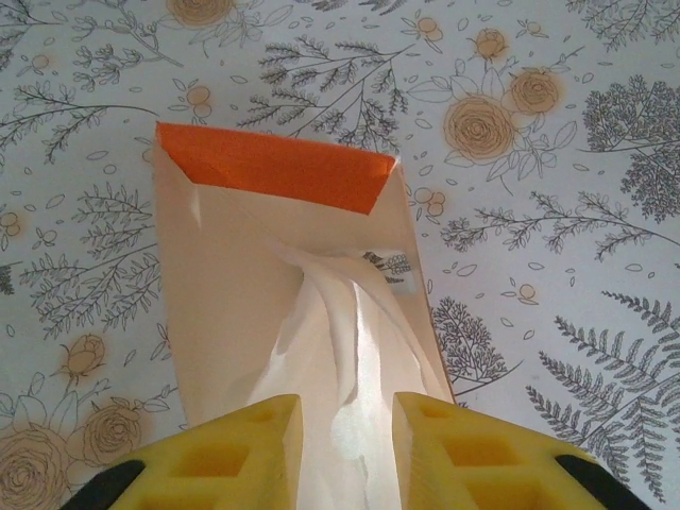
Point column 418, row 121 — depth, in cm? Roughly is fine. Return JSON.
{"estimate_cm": 23}
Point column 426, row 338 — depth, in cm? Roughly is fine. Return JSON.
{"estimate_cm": 20}
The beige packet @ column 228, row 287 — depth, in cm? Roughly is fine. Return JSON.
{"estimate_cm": 20}
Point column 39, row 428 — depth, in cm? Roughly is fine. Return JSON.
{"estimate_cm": 19}
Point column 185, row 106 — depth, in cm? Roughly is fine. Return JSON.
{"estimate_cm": 23}
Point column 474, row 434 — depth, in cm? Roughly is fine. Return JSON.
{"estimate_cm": 7}
